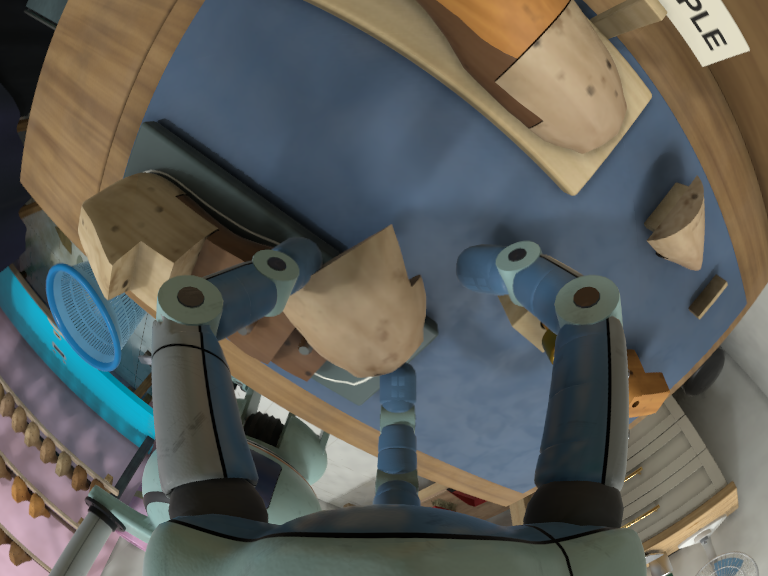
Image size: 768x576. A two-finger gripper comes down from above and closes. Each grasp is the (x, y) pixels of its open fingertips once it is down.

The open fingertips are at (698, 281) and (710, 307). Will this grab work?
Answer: Yes

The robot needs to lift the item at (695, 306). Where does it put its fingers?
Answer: [[680, 323], [727, 268]]

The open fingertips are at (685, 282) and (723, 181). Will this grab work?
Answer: No

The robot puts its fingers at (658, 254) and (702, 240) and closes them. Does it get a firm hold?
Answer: No

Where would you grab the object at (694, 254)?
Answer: [[664, 274], [702, 164]]

